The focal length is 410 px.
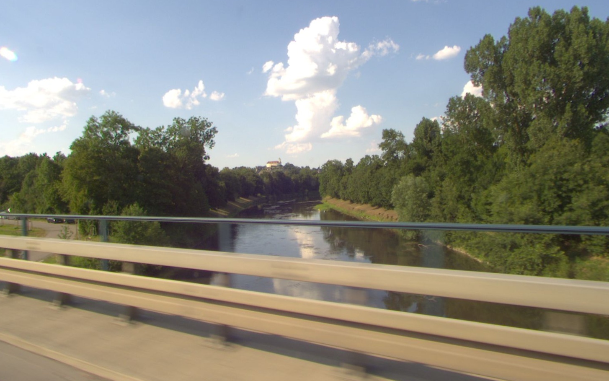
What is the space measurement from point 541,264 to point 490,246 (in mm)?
7125

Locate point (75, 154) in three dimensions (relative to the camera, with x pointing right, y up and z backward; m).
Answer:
(-37.00, 5.61, -63.90)

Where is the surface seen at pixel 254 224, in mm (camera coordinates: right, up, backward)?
(-586, -385, -4746)

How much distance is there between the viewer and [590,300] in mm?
37079

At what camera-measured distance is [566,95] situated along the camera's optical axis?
6380 centimetres

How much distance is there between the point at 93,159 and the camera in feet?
211

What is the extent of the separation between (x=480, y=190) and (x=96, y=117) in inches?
2602

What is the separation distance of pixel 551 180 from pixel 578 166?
110 inches

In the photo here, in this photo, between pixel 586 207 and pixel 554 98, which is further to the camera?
pixel 554 98

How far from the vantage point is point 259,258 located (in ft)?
11.8

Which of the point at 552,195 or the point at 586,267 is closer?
the point at 586,267

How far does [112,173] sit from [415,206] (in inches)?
2134

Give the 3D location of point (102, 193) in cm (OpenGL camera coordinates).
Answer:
(-3413, -53, -6724)

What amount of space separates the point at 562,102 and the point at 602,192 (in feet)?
73.3

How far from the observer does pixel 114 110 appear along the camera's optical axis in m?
70.7

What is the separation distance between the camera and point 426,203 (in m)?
78.7

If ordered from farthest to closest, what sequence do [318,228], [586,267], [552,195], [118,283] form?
[552,195] → [118,283] → [586,267] → [318,228]

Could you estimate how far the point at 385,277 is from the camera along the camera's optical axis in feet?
164

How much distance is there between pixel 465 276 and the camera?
6123 centimetres

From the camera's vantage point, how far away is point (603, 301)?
33.9 meters

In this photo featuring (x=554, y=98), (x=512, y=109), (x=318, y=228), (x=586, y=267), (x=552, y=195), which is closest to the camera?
(x=318, y=228)

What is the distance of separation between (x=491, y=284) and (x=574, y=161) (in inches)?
646

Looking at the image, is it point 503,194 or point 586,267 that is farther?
point 503,194
